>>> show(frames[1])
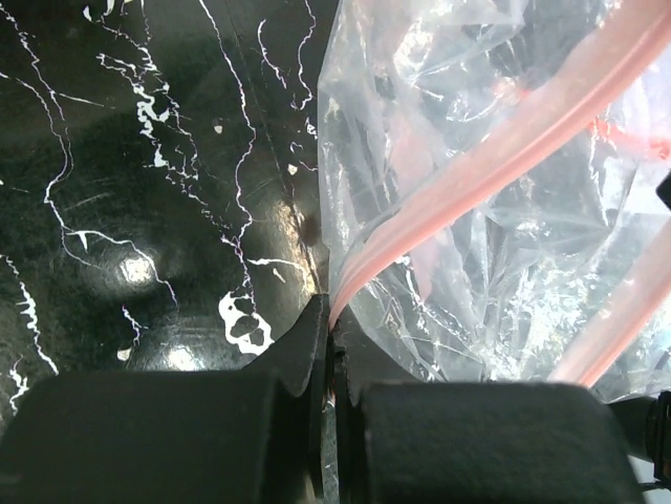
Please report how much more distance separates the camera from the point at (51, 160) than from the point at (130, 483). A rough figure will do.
0.15 m

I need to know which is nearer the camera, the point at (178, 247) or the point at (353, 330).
the point at (353, 330)

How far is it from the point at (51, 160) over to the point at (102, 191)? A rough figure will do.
0.02 m

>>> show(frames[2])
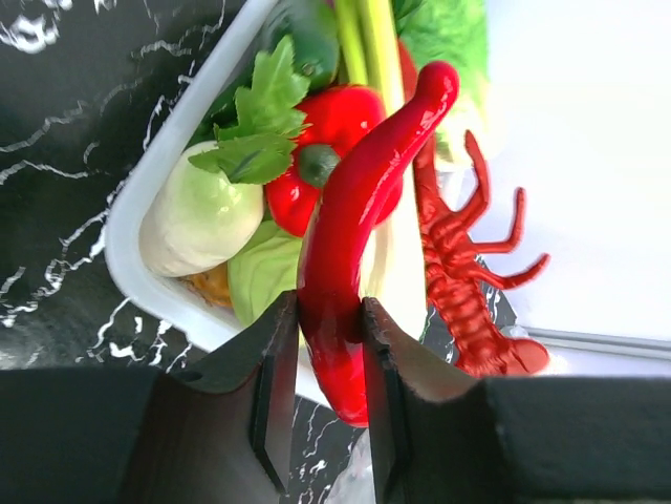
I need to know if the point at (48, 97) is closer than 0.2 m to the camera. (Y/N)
N

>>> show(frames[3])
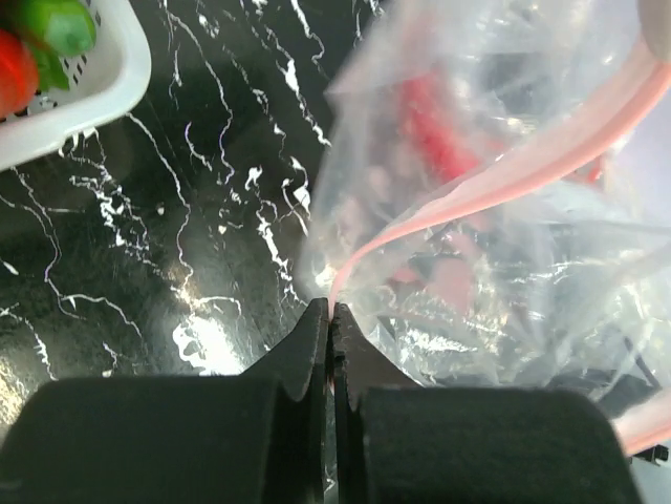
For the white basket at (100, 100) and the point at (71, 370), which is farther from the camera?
the point at (71, 370)

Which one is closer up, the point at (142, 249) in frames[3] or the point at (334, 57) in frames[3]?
the point at (142, 249) in frames[3]

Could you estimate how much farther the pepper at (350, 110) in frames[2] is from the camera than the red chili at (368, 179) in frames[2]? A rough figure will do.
0.07 m

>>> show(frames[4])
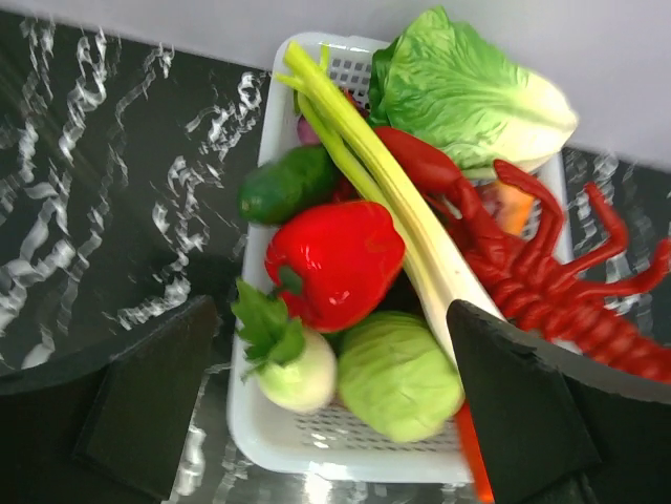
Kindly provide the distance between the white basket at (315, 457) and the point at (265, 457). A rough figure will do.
0.03 m

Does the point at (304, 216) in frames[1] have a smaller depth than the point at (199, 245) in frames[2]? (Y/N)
N

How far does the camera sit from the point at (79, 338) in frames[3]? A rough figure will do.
0.29 m

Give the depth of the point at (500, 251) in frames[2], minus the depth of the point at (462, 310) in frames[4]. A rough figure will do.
0.18 m

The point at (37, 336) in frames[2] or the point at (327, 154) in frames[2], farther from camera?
the point at (37, 336) in frames[2]

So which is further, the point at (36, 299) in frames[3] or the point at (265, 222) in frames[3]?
the point at (265, 222) in frames[3]

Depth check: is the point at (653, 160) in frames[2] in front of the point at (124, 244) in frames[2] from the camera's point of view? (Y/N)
N

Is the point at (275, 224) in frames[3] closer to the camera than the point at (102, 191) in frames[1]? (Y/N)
N

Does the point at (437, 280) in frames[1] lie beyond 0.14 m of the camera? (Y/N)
Y

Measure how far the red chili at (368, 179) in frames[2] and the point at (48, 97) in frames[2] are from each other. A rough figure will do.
0.24 m

